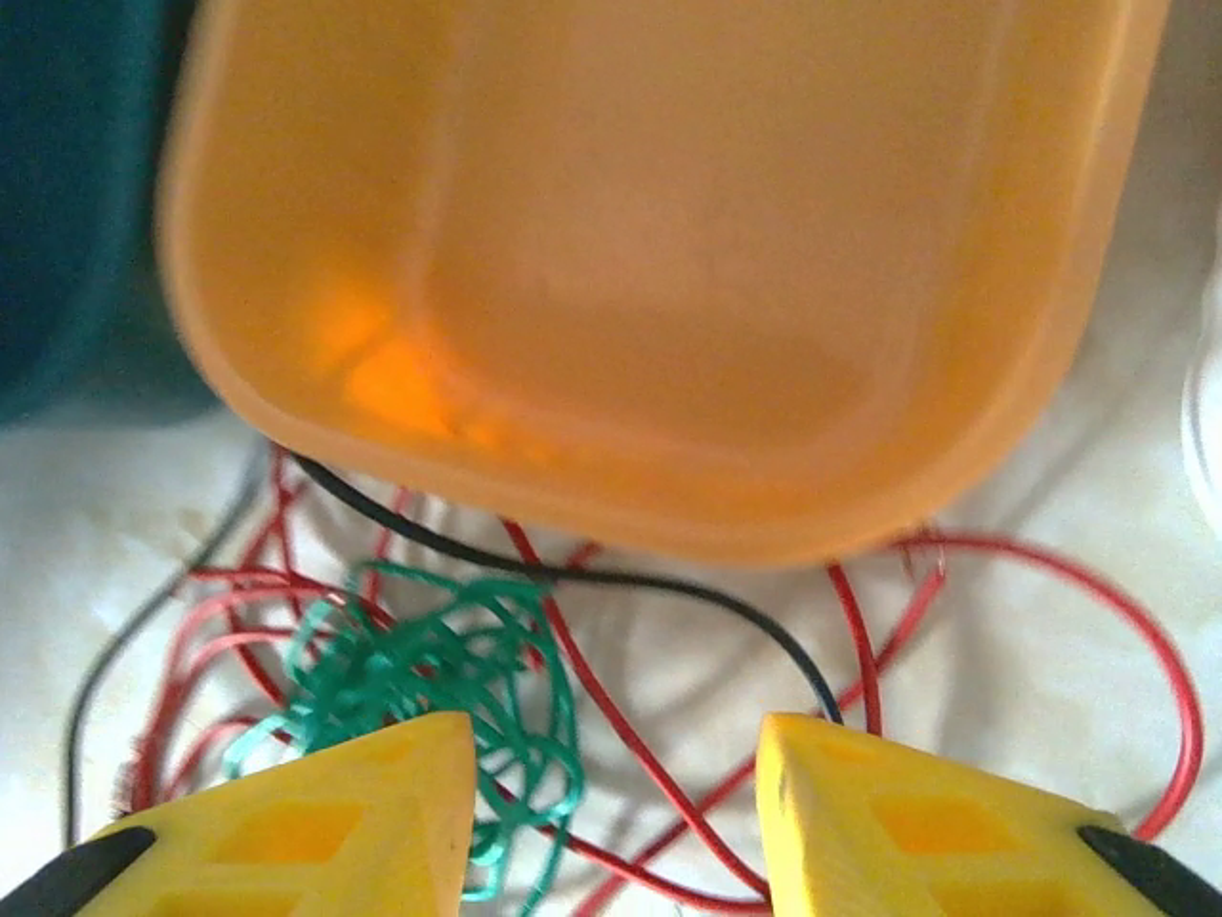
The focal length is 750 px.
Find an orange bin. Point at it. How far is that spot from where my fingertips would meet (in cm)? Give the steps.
Where the fingertips would meet: at (616, 750), depth ≈ 9.3 cm
Orange bin: at (694, 277), depth ≈ 18.1 cm
Forward = object depth - fingertip depth = 18.1 - 9.3 = 8.8 cm
Right of the fingertips ≈ 1.9 cm
Down from the fingertips ≈ -8.1 cm
Total distance = sqrt(forward^2 + right^2 + down^2) = sqrt(8.8^2 + 1.9^2 + (-8.1)^2) = 12.1 cm
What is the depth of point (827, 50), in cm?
17.6
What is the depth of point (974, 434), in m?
0.104
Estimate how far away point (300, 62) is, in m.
0.163
